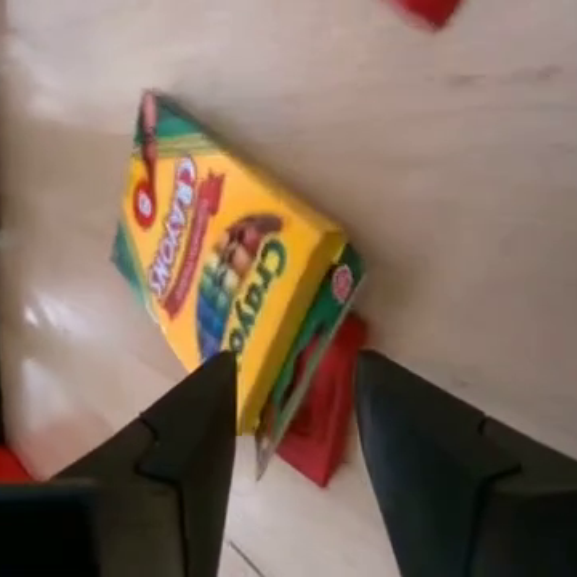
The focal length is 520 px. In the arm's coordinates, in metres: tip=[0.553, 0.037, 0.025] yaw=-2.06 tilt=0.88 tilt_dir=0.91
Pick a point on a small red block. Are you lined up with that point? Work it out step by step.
Small red block: pixel (322, 420)
Spot straight below the gripper: (393, 342)
Offset right in the picture ≈ -0.017 m
Offset up in the picture ≈ -0.026 m
Picture right, in the arm's axes = (cos(yaw), sin(yaw)) = (cos(-2.06), sin(-2.06)) = (-0.470, -0.883)
Picture up, in the arm's axes = (-sin(yaw), cos(yaw)) = (0.883, -0.470)
Move = offset right × picture right + offset up × picture up = -0.017 × (-0.470, -0.883) + (-0.026) × (0.883, -0.470) = (-0.015, 0.027) m
New position = tip + move = (0.553, 0.037) + (-0.015, 0.027) = (0.538, 0.064) m
Distance to move = √((-0.015)² + 0.027²) = 0.031 m
Lined up (within 0.02 m)? 0.031 ≥ 0.02, so no
